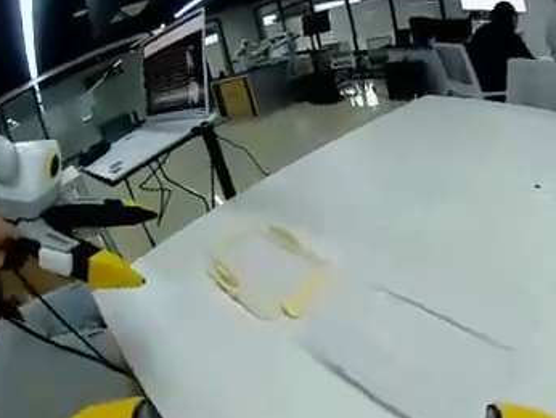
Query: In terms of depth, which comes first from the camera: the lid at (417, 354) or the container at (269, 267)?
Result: Should be the lid.
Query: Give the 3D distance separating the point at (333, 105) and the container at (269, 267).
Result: ~439.0 centimetres
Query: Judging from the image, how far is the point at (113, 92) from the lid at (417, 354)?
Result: Roughly 601.5 centimetres in a straight line.
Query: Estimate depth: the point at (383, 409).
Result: The point at (383, 409) sits about 22.5 centimetres away.
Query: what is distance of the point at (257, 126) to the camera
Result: 435.4 centimetres, roughly.
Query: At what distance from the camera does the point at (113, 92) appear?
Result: The point at (113, 92) sits about 504.8 centimetres away.
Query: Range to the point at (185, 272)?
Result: Maybe 47.7 centimetres.
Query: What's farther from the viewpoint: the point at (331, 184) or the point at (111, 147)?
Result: The point at (111, 147) is the more distant one.
